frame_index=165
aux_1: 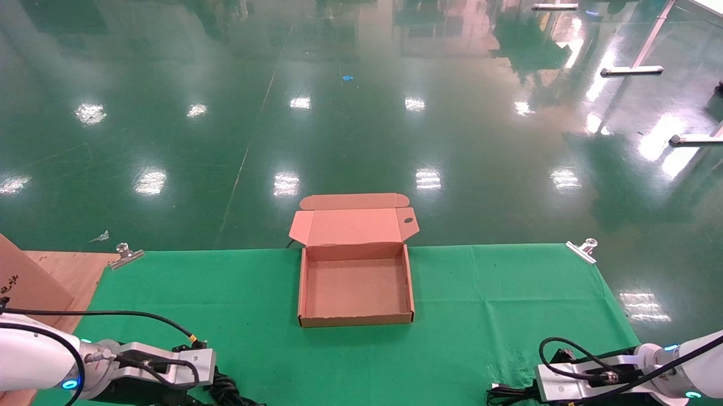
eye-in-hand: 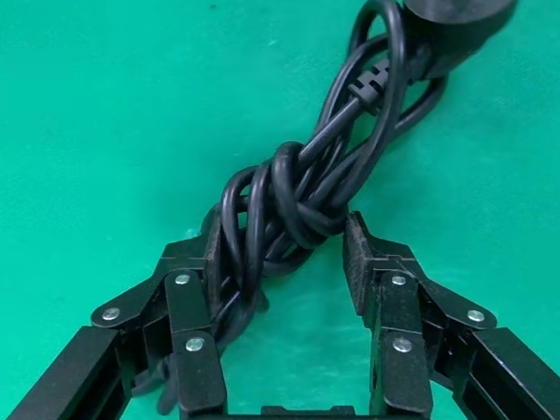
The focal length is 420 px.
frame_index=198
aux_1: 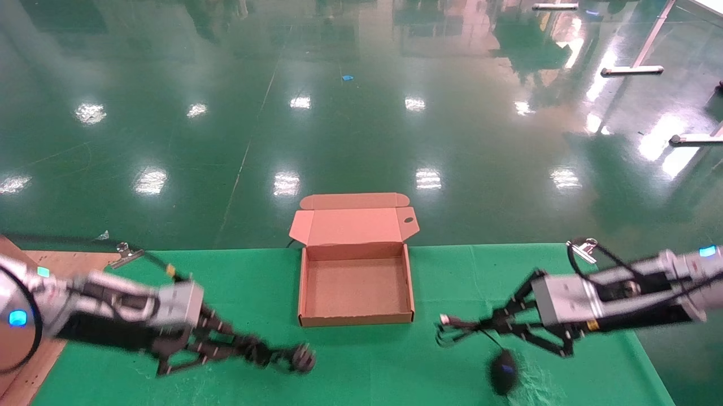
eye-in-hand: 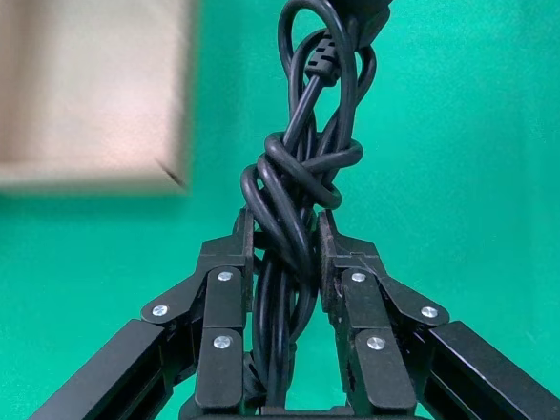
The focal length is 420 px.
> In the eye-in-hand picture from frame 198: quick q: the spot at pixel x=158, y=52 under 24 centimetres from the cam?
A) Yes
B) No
B
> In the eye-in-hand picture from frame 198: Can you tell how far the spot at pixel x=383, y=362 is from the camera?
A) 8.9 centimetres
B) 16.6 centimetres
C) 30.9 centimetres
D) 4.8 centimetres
A
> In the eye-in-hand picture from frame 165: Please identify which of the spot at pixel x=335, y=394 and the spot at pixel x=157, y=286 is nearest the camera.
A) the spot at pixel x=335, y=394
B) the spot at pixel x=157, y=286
B
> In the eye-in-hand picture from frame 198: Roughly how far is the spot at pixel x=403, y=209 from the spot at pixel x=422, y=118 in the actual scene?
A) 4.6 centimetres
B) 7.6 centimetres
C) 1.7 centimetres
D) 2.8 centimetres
B
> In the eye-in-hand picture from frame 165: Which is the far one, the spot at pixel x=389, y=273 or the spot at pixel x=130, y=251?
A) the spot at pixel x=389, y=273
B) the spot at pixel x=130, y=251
B
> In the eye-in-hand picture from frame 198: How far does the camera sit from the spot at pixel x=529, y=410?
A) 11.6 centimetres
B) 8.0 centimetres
B
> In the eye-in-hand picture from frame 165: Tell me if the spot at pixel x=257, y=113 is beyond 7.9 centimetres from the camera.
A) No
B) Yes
B
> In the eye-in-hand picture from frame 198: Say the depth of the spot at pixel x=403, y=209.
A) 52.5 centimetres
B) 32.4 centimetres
B
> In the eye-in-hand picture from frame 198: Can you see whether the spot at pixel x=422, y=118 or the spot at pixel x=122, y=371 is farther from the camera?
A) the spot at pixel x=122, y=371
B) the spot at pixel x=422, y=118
B
